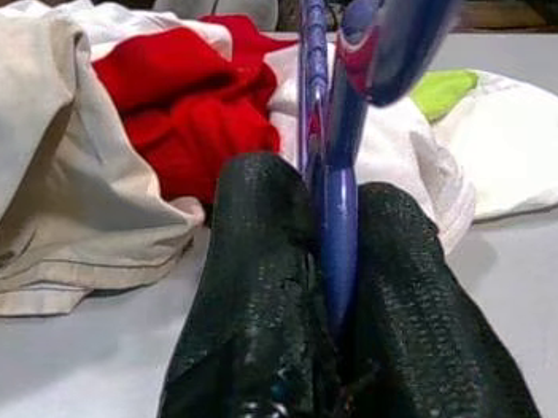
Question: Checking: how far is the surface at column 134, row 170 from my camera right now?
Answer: 347 mm

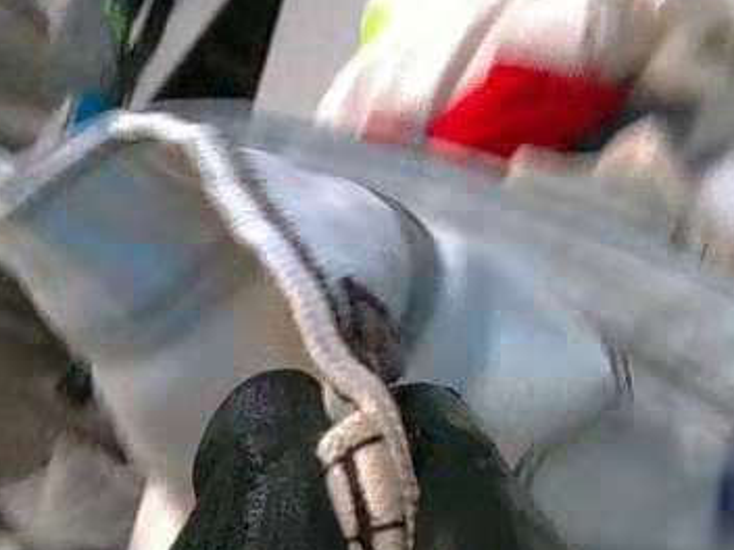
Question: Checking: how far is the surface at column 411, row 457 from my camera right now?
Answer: 74 mm

